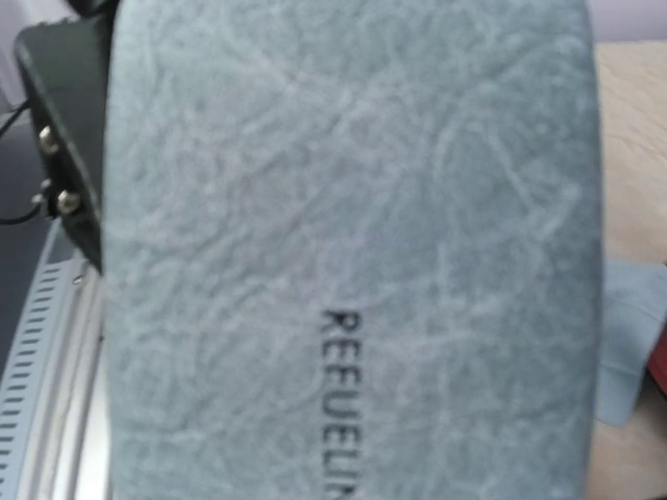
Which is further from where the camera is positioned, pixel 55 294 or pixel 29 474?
pixel 55 294

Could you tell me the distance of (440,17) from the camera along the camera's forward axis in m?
0.063

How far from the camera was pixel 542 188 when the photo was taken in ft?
0.205

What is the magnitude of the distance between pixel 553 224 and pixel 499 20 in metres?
0.027

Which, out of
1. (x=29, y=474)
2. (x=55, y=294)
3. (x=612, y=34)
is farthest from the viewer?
(x=612, y=34)

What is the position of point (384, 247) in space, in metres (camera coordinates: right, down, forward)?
(0.007, 0.000, 0.064)

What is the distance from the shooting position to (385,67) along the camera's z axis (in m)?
0.064

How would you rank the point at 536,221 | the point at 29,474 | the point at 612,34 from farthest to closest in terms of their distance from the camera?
the point at 612,34 > the point at 29,474 > the point at 536,221

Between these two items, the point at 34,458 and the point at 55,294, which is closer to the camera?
the point at 34,458

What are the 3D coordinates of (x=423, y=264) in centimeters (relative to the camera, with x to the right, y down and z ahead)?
(1.2, 0.2, 6.4)

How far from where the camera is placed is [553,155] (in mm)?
63

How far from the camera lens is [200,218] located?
67mm

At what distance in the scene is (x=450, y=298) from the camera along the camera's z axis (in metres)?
0.064

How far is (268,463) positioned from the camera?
6.6 cm

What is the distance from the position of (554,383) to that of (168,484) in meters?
0.053

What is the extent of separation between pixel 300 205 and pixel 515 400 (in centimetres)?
3.6

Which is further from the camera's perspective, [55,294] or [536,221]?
[55,294]

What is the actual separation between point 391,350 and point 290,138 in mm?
29

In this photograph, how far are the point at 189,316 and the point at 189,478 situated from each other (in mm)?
22

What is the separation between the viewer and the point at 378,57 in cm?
6.4

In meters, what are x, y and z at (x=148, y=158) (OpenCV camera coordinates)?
(-0.024, -0.012, 0.067)

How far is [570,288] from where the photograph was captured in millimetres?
63

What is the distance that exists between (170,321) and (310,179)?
1.01 inches
